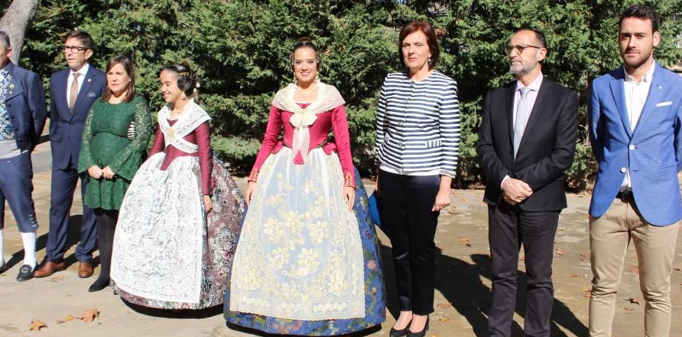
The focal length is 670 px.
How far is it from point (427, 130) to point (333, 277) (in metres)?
1.04

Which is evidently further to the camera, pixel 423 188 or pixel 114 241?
pixel 114 241

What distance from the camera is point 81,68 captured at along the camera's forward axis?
548 cm

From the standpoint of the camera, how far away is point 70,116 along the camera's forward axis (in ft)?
17.9

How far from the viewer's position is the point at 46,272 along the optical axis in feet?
18.1

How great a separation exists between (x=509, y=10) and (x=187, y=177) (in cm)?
566

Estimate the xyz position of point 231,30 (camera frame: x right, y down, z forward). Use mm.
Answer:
(-1590, -2000, 9587)

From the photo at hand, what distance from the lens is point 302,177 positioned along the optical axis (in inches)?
163

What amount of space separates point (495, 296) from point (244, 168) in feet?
25.2

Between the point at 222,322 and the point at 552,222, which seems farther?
the point at 222,322

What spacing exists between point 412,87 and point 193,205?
1.68 metres

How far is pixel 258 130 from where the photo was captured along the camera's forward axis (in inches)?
403

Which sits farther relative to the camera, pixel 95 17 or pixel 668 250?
pixel 95 17

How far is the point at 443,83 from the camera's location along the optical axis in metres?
3.99

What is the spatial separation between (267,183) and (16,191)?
255cm

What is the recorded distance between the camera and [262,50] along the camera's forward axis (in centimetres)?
962

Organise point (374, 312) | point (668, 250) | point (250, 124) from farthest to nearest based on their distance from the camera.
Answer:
1. point (250, 124)
2. point (374, 312)
3. point (668, 250)

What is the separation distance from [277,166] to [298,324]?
3.23ft

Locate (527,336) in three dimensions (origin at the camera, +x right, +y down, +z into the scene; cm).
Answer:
(107, 97, 387)

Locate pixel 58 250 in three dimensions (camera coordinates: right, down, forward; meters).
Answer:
(-2.40, 0.70, 5.61)

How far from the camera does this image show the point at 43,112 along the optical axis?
553 cm

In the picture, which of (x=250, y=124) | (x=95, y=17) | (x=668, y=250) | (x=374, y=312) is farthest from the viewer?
(x=95, y=17)

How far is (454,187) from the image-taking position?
10091mm
